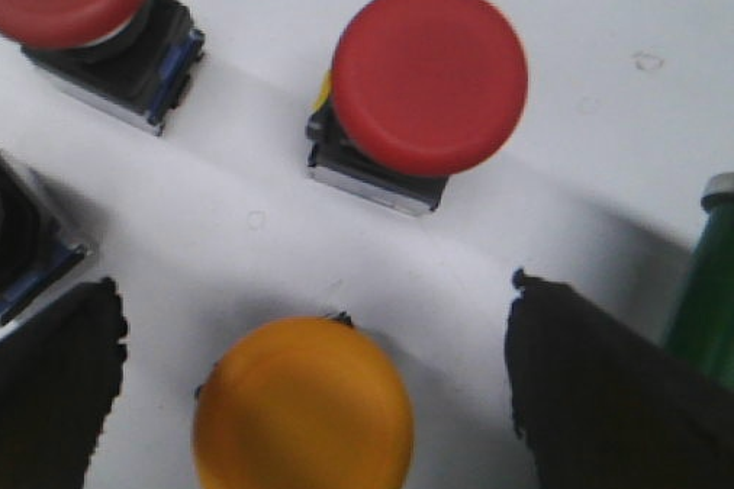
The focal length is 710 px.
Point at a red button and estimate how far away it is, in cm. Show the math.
Location: (430, 74)
Opposite edges: (332, 79), (527, 79)
Size in pixels = 527 − 332 = 195 px
Actual size ≈ 3.8 cm
Depth = focal length × actual size ÷ size in pixels = 710 × 3.8 ÷ 195 = 13.8 cm
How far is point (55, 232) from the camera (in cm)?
17.8
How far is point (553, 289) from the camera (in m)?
0.110
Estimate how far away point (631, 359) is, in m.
0.087
